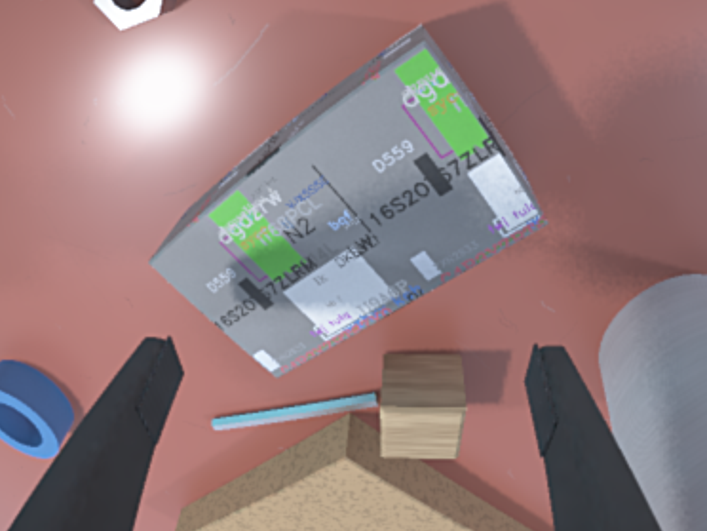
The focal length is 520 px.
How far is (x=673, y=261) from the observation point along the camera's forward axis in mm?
146

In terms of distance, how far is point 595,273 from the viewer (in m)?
0.152

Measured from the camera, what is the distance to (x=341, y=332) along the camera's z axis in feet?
0.440

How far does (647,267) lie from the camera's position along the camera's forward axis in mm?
148

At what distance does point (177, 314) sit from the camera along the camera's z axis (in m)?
0.177

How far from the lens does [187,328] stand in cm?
18.0

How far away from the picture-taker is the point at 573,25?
4.43 inches

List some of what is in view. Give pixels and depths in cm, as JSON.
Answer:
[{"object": "box", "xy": [352, 210], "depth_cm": 11.4}, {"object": "block", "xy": [422, 406], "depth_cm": 15.5}]

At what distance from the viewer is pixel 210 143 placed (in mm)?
140

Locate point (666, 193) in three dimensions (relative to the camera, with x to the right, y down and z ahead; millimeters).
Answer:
(93, -23, 134)
